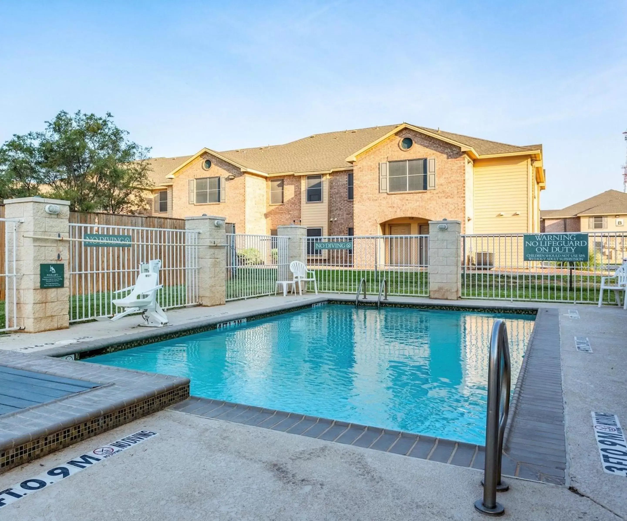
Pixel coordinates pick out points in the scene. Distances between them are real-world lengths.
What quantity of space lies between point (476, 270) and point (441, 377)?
6585 mm

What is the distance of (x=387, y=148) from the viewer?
21.7 metres

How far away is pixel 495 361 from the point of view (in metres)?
2.18

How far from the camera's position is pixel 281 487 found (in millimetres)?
2477

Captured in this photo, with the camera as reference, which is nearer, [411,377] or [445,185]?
[411,377]

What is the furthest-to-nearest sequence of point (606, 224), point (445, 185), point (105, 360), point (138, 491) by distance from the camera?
point (606, 224) → point (445, 185) → point (105, 360) → point (138, 491)

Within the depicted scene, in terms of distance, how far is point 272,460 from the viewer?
2801 mm

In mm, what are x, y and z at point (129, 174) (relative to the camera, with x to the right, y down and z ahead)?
(-7895, -3679, 19859)

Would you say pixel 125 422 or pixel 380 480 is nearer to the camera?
pixel 380 480

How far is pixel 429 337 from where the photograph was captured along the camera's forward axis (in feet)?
27.0

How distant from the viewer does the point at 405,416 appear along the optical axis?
4375 millimetres

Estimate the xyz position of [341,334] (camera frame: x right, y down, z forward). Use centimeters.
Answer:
(52, 137, 851)

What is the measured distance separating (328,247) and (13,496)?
37.7 ft

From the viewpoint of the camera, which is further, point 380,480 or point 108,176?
point 108,176

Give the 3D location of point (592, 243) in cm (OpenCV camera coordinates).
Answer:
(1591, -95, 2642)

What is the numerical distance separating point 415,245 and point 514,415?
19.2 metres

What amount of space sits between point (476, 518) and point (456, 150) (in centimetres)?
1973

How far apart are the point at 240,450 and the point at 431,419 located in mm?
2095

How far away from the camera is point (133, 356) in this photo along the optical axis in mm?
6629

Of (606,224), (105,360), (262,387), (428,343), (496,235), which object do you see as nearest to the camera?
(262,387)

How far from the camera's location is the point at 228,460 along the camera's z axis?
2.81 m

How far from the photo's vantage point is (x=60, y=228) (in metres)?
7.42

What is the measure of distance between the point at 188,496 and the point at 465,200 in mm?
19477
